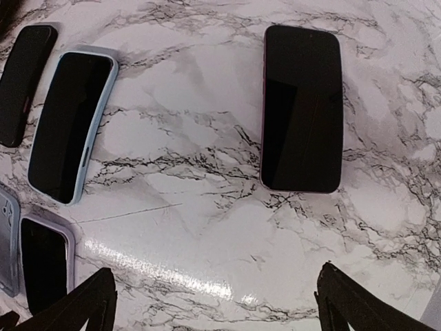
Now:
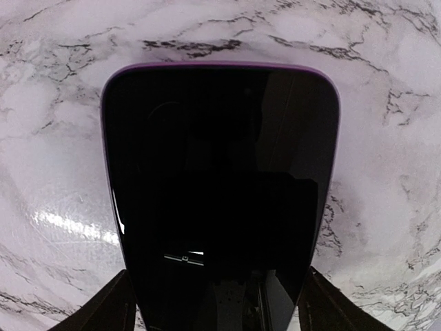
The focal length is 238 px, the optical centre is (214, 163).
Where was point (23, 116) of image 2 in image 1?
[214, 37]
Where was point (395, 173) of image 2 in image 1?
[369, 77]
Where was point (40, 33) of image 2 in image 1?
[227, 11]
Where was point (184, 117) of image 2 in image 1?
[288, 41]
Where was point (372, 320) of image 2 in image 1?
on the gripper
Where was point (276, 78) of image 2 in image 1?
[314, 35]
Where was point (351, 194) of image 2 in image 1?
[350, 81]
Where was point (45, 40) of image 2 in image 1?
[230, 14]
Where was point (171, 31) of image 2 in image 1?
[280, 21]
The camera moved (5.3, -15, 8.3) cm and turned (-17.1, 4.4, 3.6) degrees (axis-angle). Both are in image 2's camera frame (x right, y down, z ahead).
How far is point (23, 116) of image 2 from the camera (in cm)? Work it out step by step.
Same point in image 1: (214, 37)
Lens distortion: too large to triangulate
Depth ≈ 7.2 cm
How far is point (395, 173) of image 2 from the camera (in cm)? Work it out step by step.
Same point in image 1: (369, 77)
Lens distortion: too large to triangulate
Depth ≈ 8.1 cm
